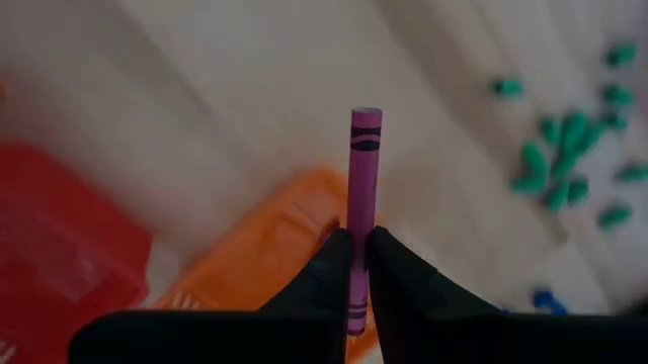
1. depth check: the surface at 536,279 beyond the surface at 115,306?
yes
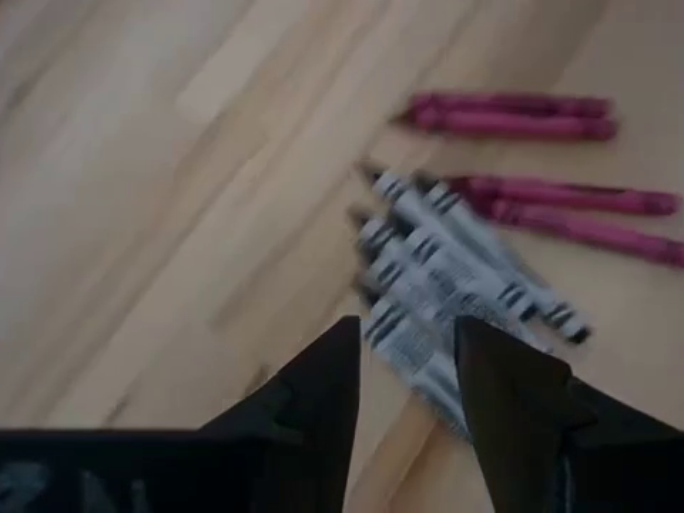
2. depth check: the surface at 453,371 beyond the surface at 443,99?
no
